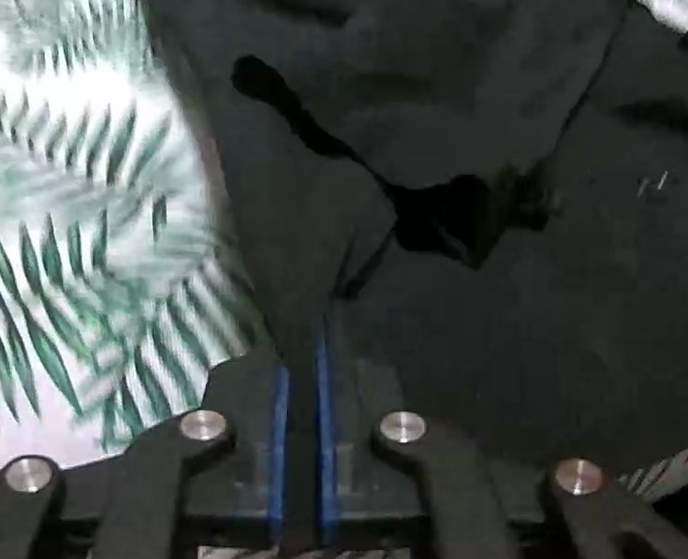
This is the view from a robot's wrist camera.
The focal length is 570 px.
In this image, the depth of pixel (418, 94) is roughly 0.271 m.
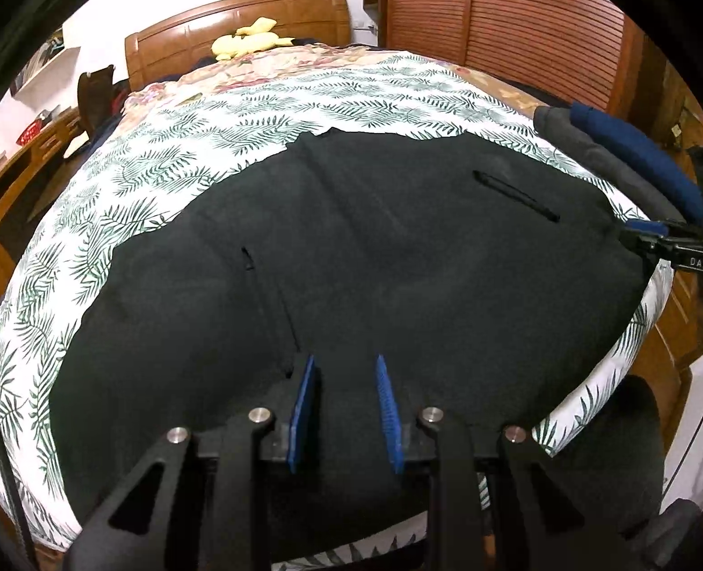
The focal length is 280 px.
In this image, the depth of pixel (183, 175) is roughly 0.324 m.
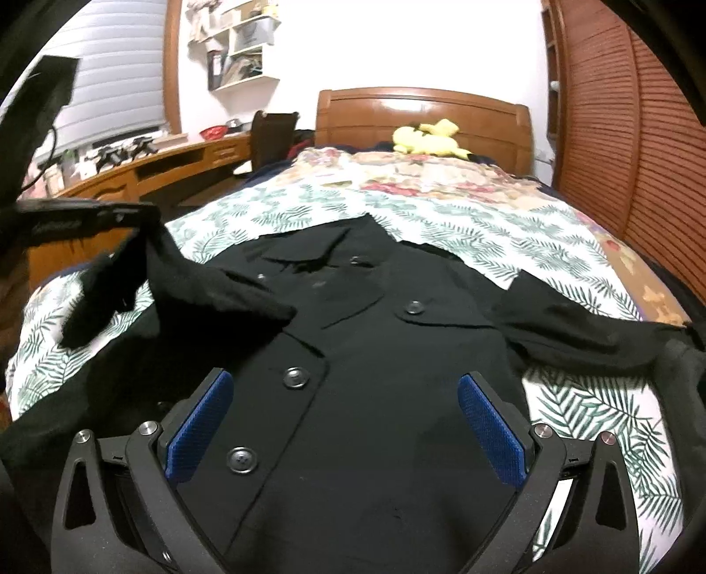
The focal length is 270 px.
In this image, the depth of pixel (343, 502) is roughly 0.133 m.
